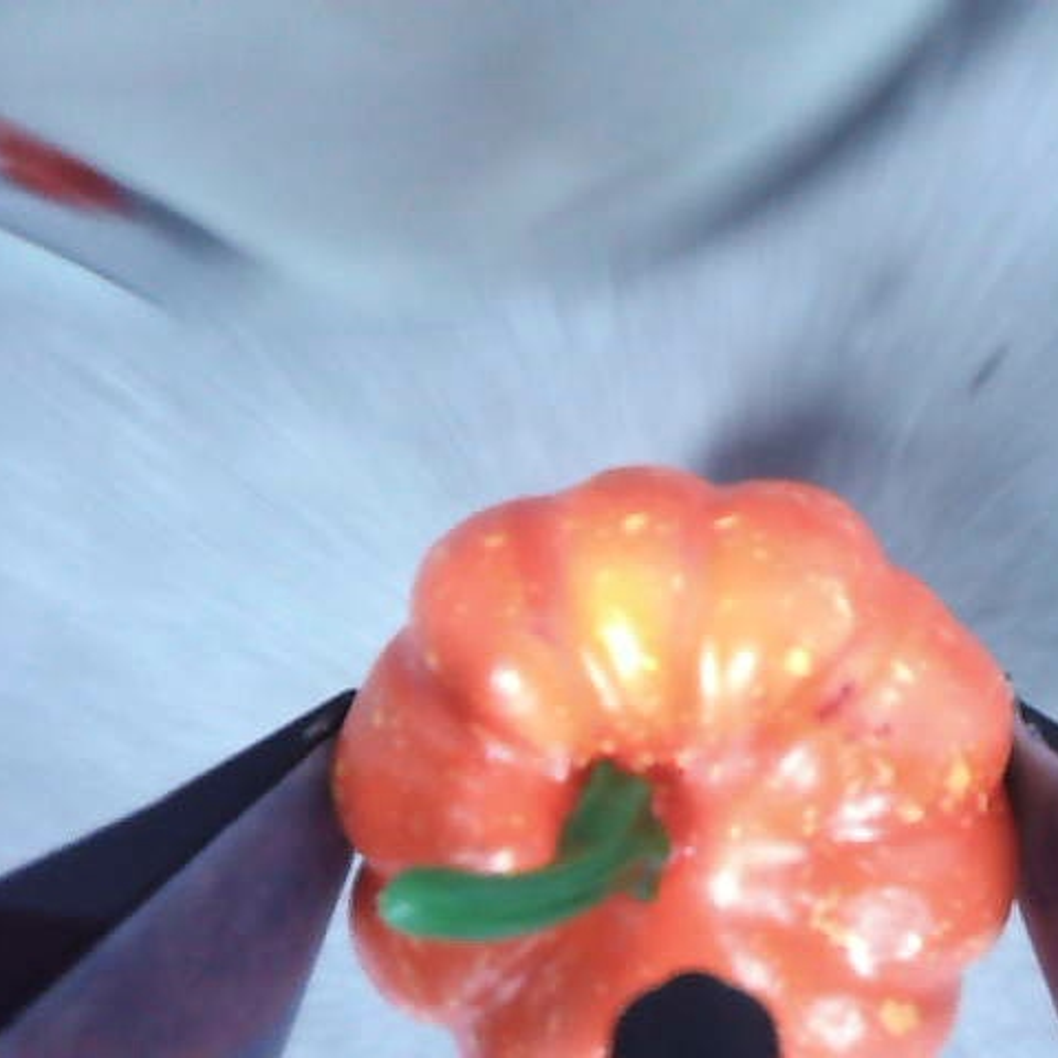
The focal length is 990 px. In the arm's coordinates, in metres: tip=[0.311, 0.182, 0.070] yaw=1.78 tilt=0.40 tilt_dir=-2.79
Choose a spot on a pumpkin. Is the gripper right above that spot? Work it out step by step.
Pumpkin: pixel (684, 772)
Where the gripper would land: (677, 717)
Error right in the picture ≈ 0.002 m
Error up in the picture ≈ 0.002 m
Picture right, in the arm's axes = (cos(yaw), sin(yaw)) = (cos(1.78), sin(1.78)) = (-0.208, 0.978)
Picture up, in the arm's axes = (-sin(yaw), cos(yaw)) = (-0.978, -0.208)
Move = error right × picture right + error up × picture up = 0.002 × (-0.208, 0.978) + 0.002 × (-0.978, -0.208) = (-0.002, 0.002) m
Goal = tip + move = (0.311, 0.182) + (-0.002, 0.002) = (0.309, 0.184) m
Length of the move = √((-0.002)² + 0.002²) = 0.003 m
Lined up (within 0.02 m)? 0.003 < 0.02, so yes
